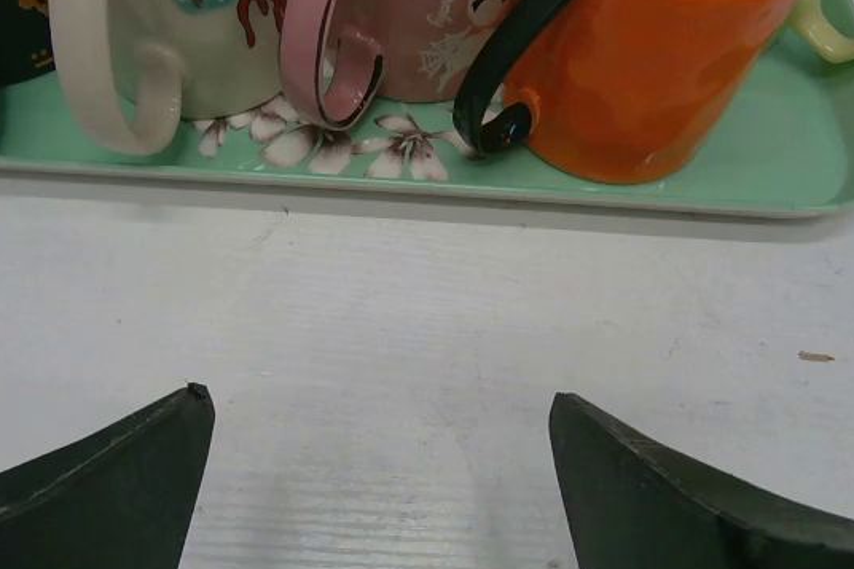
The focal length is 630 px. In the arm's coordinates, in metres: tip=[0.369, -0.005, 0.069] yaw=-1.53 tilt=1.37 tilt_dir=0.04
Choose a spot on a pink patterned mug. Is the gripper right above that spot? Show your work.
Pink patterned mug: pixel (407, 13)
Where the gripper would land: (377, 470)
Error right in the image ~ 0.006 m
Error up in the image ~ 0.153 m
Image right, in the arm's axes = (cos(yaw), sin(yaw)) = (cos(-1.53), sin(-1.53)) = (0.041, -0.999)
Image up, in the arm's axes = (-sin(yaw), cos(yaw)) = (0.999, 0.041)
Move = error right * image right + error up * image up = 0.006 * (0.041, -0.999) + 0.153 * (0.999, 0.041) = (0.153, 0.000) m
Target = tip + move = (0.369, -0.005) + (0.153, 0.000) = (0.522, -0.005) m
Length of the move = sqrt(0.153**2 + 0.000**2) = 0.153 m
Lined up (within 0.02 m)? 0.153 >= 0.02, so no
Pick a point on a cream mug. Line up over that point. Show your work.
Cream mug: pixel (806, 21)
Where the gripper would land: (377, 470)
Error right in the image ~ 0.176 m
Error up in the image ~ 0.186 m
Image right, in the arm's axes = (cos(yaw), sin(yaw)) = (cos(-1.53), sin(-1.53)) = (0.041, -0.999)
Image up, in the arm's axes = (-sin(yaw), cos(yaw)) = (0.999, 0.041)
Move = error right * image right + error up * image up = 0.176 * (0.041, -0.999) + 0.186 * (0.999, 0.041) = (0.193, -0.168) m
Target = tip + move = (0.369, -0.005) + (0.193, -0.168) = (0.562, -0.173) m
Length of the move = sqrt(0.193**2 + (-0.168)**2) = 0.256 m
Lined up before moving (within 0.02 m)? 0.256 >= 0.02, so no
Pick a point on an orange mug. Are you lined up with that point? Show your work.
Orange mug: pixel (618, 78)
Where the gripper would land: (377, 470)
Error right in the image ~ 0.076 m
Error up in the image ~ 0.116 m
Image right, in the arm's axes = (cos(yaw), sin(yaw)) = (cos(-1.53), sin(-1.53)) = (0.041, -0.999)
Image up, in the arm's axes = (-sin(yaw), cos(yaw)) = (0.999, 0.041)
Move = error right * image right + error up * image up = 0.076 * (0.041, -0.999) + 0.116 * (0.999, 0.041) = (0.119, -0.071) m
Target = tip + move = (0.369, -0.005) + (0.119, -0.071) = (0.488, -0.076) m
Length of the move = sqrt(0.119**2 + (-0.071)**2) = 0.139 m
Lined up (within 0.02 m)? 0.139 >= 0.02, so no
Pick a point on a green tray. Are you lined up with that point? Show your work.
Green tray: pixel (806, 142)
Where the gripper would land: (377, 470)
Error right in the image ~ 0.176 m
Error up in the image ~ 0.141 m
Image right, in the arm's axes = (cos(yaw), sin(yaw)) = (cos(-1.53), sin(-1.53)) = (0.041, -0.999)
Image up, in the arm's axes = (-sin(yaw), cos(yaw)) = (0.999, 0.041)
Move = error right * image right + error up * image up = 0.176 * (0.041, -0.999) + 0.141 * (0.999, 0.041) = (0.148, -0.170) m
Target = tip + move = (0.369, -0.005) + (0.148, -0.170) = (0.517, -0.175) m
Length of the move = sqrt(0.148**2 + (-0.170)**2) = 0.225 m
Lined up (within 0.02 m)? 0.225 >= 0.02, so no
